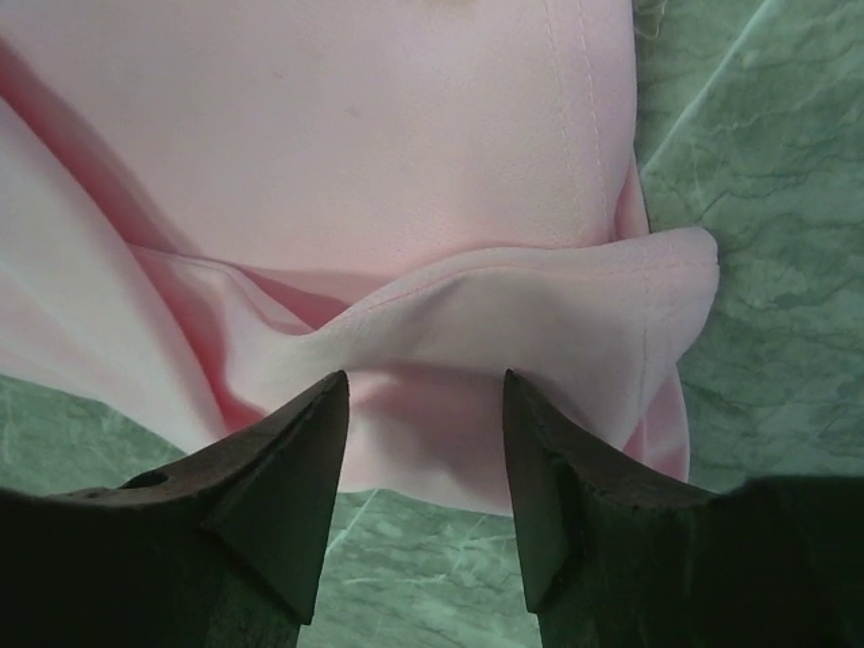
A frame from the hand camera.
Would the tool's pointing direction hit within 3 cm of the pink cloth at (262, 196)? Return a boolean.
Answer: false
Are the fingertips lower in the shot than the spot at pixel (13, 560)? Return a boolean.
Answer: False.
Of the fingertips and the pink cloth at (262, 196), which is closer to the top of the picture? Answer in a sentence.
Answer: The pink cloth at (262, 196) is nearer the top of the picture than the fingertips.
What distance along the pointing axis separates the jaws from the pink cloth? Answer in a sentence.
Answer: In the gripper's forward direction, the gap from the tips to the pink cloth measures 4.7 cm.
